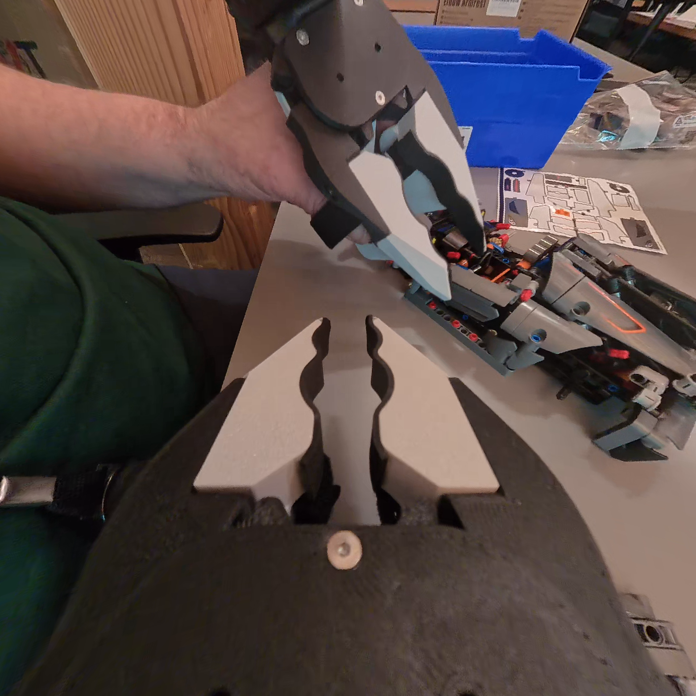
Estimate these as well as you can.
* **the plastic bag at (632,113) depth from viewpoint:** 15.3 inches.
* **camera depth of the car at (564,313):** 6.9 inches.
* **the blue bin at (508,95) distance from viewpoint:** 12.7 inches.
* **estimated depth of pixel (137,207):** 9.8 inches.
* **pixel (467,222) distance from viewpoint:** 7.7 inches.
* **measured distance the car at (564,313) to the plastic bag at (632,113):** 17.3 inches.
* **distance camera to pixel (137,564):** 2.0 inches.
* **deeper of pixel (426,143) and pixel (164,285):** Pixel (164,285).
